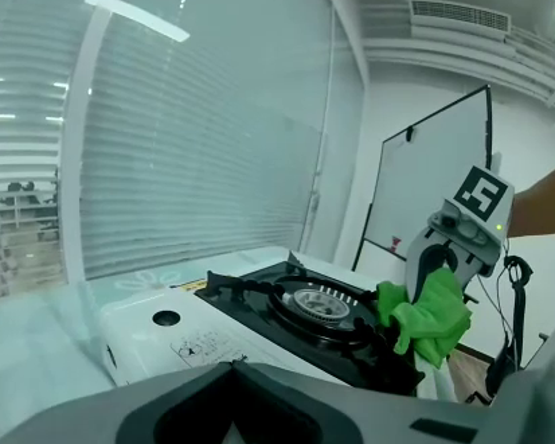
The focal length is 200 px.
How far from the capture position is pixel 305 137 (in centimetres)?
100.5

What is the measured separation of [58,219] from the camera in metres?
0.218

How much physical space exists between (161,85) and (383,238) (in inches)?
64.32

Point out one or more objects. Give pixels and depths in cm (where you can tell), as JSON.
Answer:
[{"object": "cloth", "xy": [430, 315]}, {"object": "whiteboard", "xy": [434, 180]}, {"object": "stove", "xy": [190, 320], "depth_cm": 13.7}]

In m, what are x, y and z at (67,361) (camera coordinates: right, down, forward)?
(-0.210, 0.138, 0.105)

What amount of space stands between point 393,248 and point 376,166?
3.403ft

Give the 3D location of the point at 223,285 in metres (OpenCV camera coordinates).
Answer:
(-0.054, 0.066, 0.198)

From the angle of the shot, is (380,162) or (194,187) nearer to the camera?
(194,187)

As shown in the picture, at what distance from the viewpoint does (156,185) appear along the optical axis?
408 mm

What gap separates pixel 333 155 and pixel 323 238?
671mm

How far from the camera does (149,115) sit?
36.0cm

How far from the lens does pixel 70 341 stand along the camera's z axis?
0.129 m

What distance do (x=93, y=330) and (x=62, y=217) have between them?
0.203 meters

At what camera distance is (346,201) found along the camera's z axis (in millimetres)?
2053

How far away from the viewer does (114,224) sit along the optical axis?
33.4cm

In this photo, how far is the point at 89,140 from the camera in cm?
26.4

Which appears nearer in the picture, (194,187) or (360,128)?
(194,187)

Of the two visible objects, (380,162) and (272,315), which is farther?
(380,162)
